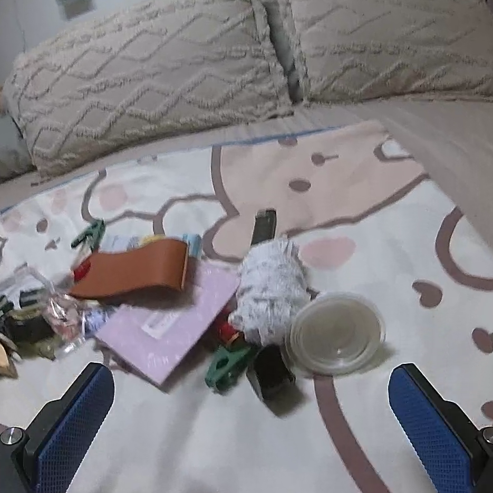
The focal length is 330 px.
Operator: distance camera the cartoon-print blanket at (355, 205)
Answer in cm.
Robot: The depth is 29.3 centimetres.
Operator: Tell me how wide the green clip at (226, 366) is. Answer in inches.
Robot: Close to 0.8 inches.
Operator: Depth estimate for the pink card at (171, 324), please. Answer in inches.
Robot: 8.0 inches or so.
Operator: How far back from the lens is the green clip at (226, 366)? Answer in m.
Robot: It's roughly 0.188 metres from the lens.
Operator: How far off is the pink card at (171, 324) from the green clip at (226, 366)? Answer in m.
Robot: It's about 0.046 metres.
